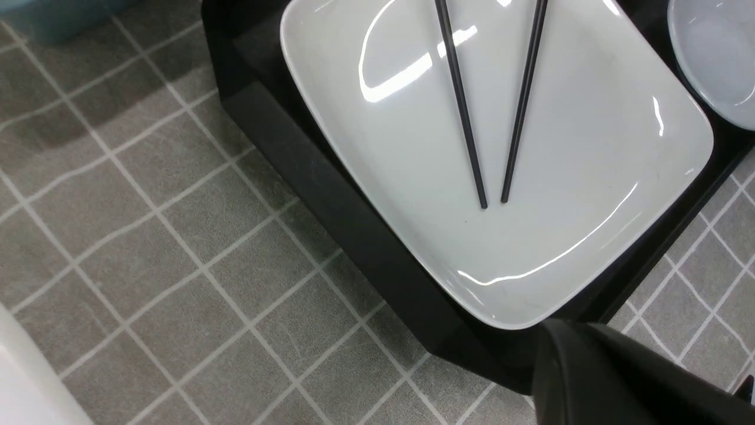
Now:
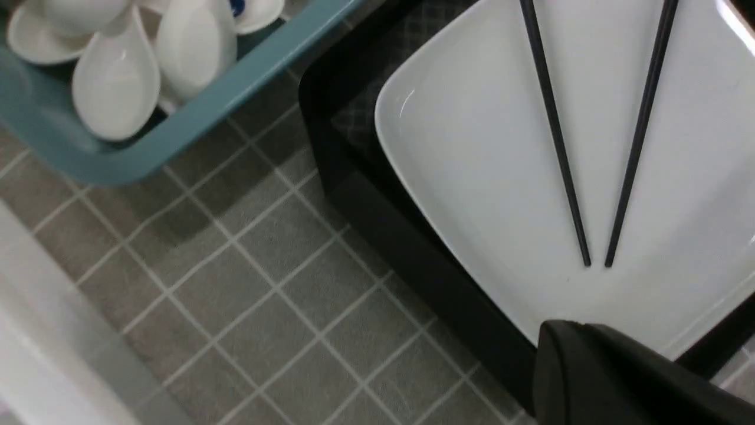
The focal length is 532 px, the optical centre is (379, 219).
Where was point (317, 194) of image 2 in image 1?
[213, 115]
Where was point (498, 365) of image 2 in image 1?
[397, 297]
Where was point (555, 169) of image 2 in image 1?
[458, 119]
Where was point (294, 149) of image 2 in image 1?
[191, 66]
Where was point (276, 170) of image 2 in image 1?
[168, 85]
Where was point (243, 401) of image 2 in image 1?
[103, 334]
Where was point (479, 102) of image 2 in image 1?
[388, 48]
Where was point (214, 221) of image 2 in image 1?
[91, 131]
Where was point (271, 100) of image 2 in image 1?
[170, 17]
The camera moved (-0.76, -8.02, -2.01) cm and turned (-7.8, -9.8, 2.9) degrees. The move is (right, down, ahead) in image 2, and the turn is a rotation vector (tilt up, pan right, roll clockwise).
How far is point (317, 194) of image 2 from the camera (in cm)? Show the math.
In image 1: (213, 115)
Lens distortion: small
Without the rotation = (213, 115) rotated by (7.8, 9.8, -2.9) degrees = (298, 49)
Parallax in y = 49 - 194 = -145 px
Pixels from centre = 49 - 219 = -170 px
Depth = (focal length * move down - pixels from centre * move ahead) / parallax = (532 * (-8.02) - (-170) * (-2.01)) / (-145) = (-4266.64 - 341.7) / (-145) = -4608.34 / (-145) = 31.8 cm
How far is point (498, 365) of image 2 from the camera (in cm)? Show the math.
In image 1: (397, 297)
Lens distortion: small
Without the rotation = (397, 297) rotated by (7.8, 9.8, -2.9) degrees = (491, 221)
Parallax in y = 221 - 365 = -144 px
Pixels from centre = 221 - 219 = 2 px
Depth = (focal length * move down - pixels from centre * move ahead) / parallax = (532 * (-8.02) - 2 * (-2.01)) / (-144) = (-4266.64 - (-4.02)) / (-144) = -4262.62 / (-144) = 29.6 cm
